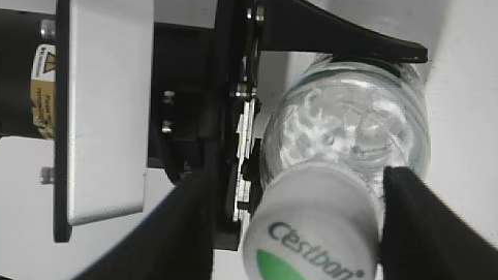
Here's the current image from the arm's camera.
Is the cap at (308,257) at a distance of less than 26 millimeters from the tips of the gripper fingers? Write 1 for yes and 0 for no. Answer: 1
